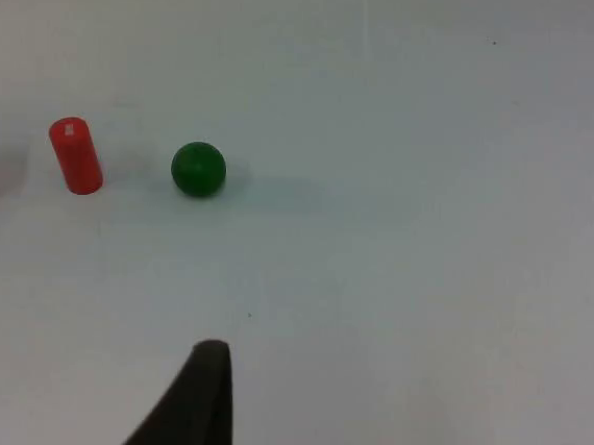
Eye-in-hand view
Operator: length the red cylinder please
Robot: approx. 6.6 centimetres
Operator: I'm about to grab the green ball. How wide is it?
Robot: approx. 4.2 centimetres
Operator: Wider than 4.4 centimetres? I mean the red cylinder.
Robot: nope
Operator: Estimate how far the green ball at (197, 170) lies from the red cylinder at (75, 155) in the physical scene.
Robot: approx. 9.2 centimetres
